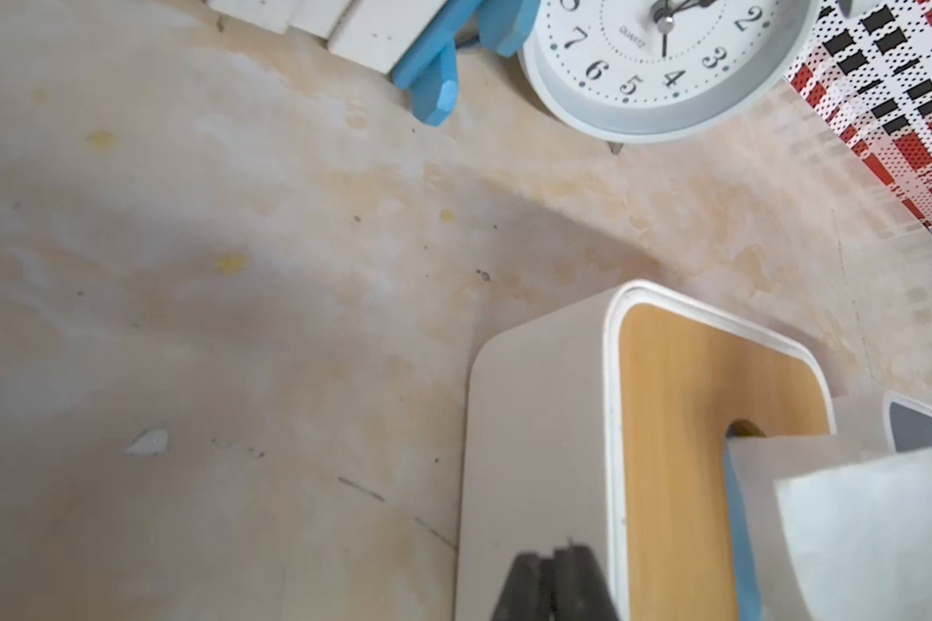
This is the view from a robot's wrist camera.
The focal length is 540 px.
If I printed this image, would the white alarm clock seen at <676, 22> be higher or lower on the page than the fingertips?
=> higher
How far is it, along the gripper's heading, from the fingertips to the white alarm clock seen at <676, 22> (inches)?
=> 5.8
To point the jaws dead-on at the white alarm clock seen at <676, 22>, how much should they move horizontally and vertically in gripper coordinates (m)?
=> right by 0.046, up by 0.076
